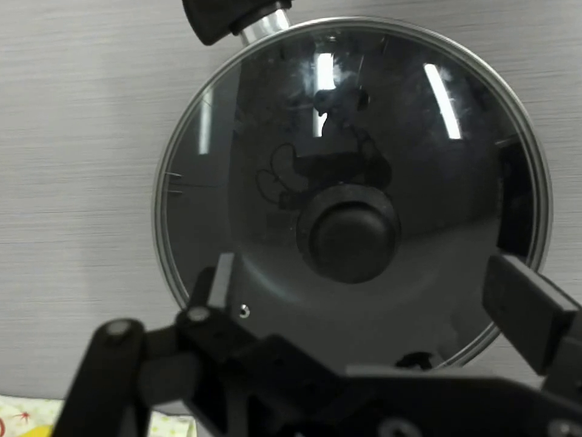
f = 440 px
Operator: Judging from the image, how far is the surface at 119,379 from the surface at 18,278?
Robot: 41.7 cm
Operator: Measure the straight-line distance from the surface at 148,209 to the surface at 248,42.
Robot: 19.6 cm
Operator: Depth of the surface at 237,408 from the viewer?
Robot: 9.7 cm
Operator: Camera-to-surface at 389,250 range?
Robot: 24.3 cm
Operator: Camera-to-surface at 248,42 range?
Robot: 27.6 cm
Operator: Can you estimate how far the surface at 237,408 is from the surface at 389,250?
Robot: 16.1 cm
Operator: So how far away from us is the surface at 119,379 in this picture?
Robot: 9.0 cm
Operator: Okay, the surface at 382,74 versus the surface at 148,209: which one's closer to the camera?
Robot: the surface at 382,74
